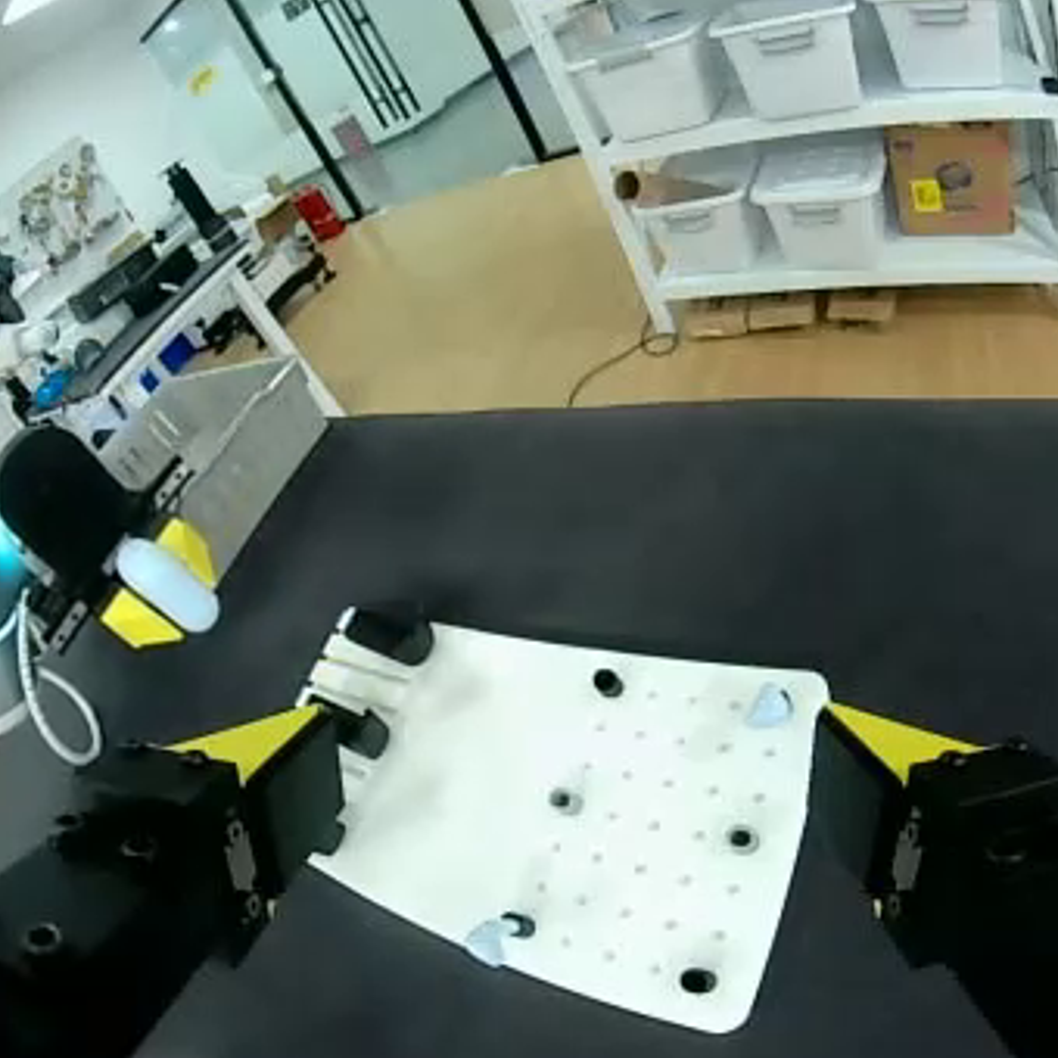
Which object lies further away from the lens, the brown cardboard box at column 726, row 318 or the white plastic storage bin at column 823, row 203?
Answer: the brown cardboard box
